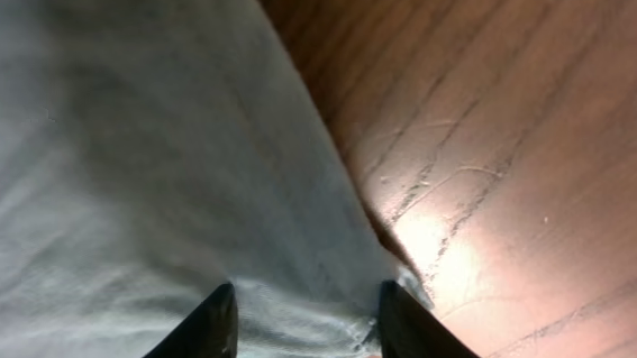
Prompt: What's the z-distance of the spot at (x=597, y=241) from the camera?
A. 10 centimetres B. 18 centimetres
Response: A

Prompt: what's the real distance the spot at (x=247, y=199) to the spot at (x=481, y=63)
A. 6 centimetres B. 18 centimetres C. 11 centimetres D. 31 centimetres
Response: A

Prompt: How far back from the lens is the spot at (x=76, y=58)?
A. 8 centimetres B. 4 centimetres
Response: A

